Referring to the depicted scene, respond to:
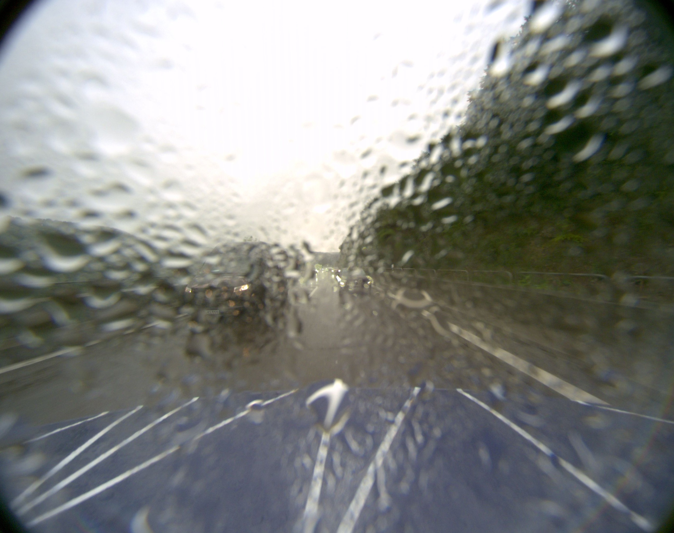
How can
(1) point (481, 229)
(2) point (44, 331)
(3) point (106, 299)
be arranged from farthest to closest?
(1) point (481, 229)
(3) point (106, 299)
(2) point (44, 331)

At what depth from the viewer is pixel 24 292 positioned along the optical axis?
5.33 m

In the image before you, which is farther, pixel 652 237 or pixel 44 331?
pixel 652 237

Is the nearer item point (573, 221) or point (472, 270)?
point (573, 221)

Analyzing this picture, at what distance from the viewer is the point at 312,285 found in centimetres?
2028

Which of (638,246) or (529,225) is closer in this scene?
(638,246)

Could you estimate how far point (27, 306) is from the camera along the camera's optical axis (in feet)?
18.3

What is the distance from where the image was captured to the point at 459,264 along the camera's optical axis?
27073 mm

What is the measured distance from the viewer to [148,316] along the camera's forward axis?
26.0 feet

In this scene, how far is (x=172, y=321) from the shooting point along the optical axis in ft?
25.7

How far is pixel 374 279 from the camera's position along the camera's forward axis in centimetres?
2297

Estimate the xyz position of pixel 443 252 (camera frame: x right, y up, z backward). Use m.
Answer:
(13.16, 2.04, -29.60)

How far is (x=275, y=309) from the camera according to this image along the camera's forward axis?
947 centimetres

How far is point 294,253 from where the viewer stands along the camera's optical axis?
79.2 m

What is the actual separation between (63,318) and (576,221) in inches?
1184

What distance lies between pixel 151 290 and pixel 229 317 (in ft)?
16.9

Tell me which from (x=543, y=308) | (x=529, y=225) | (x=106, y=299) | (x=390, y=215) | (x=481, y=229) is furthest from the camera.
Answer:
(x=390, y=215)

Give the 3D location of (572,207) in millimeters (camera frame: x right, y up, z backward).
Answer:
(21421, 5651, -21627)

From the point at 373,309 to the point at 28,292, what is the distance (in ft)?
29.6

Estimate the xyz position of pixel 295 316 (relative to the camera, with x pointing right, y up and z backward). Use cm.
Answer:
(-144, -161, -799)

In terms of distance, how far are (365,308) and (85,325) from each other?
8.20m

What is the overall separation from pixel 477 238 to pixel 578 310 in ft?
88.8

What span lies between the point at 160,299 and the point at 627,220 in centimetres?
2631
